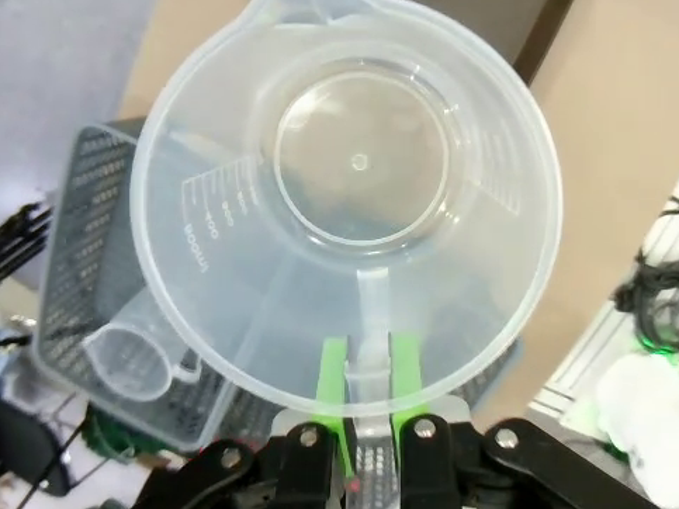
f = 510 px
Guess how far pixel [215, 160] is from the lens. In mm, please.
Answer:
145
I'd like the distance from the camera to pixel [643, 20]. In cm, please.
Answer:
42.4
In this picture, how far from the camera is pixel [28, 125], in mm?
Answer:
1483
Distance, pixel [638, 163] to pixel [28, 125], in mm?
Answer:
1744
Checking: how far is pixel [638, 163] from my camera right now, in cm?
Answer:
48.4
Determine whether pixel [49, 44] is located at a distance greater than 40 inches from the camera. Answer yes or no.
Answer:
Yes.
